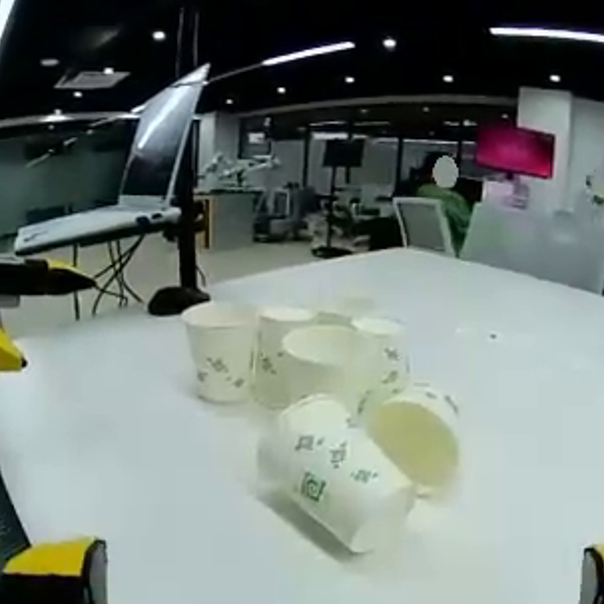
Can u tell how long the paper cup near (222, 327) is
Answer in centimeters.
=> 9.4 centimeters.
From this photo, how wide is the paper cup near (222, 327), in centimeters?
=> 5.7 centimeters.
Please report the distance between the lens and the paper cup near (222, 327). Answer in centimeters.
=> 35.1 centimeters.
